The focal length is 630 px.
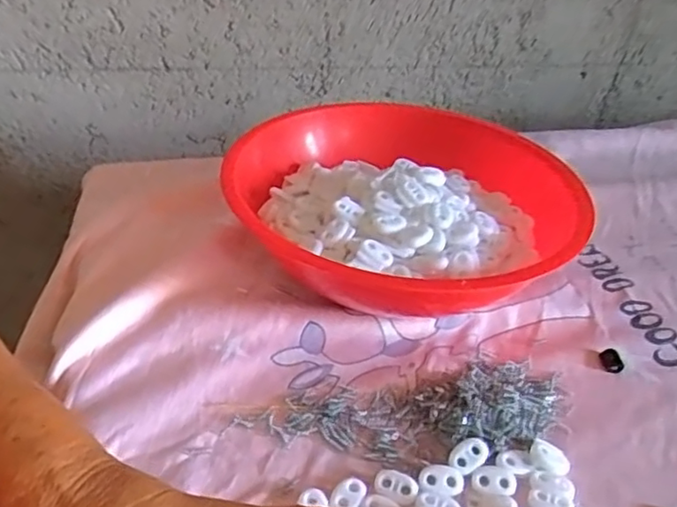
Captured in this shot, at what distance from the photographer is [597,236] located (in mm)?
527

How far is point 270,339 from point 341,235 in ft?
0.266

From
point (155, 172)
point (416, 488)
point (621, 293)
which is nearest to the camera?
point (416, 488)

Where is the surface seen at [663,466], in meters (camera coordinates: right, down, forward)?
(0.181, 0.119, 0.350)

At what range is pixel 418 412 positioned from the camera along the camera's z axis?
360 millimetres

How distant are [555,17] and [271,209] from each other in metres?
0.560

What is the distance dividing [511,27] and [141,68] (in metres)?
0.458

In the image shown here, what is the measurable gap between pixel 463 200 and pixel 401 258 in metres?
0.083

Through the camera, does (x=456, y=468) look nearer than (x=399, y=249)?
Yes

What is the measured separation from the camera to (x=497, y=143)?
1.627 feet

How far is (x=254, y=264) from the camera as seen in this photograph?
45.5 cm

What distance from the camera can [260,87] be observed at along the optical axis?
0.756 metres

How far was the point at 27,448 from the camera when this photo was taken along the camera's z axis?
8.06 inches

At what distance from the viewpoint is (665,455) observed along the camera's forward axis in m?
0.355

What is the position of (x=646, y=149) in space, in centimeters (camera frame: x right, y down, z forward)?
(33.8, -11.4, 68.7)

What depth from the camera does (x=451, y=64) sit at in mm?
819

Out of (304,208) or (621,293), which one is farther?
(621,293)

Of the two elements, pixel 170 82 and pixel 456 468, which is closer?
pixel 456 468

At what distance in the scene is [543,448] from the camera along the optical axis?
1.118 feet

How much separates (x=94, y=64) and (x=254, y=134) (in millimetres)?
308

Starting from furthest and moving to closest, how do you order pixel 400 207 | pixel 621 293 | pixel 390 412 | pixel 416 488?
pixel 621 293, pixel 400 207, pixel 390 412, pixel 416 488

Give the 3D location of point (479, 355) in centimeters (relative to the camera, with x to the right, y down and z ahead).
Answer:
(9.1, 6.6, 40.6)

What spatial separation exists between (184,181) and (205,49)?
0.780ft
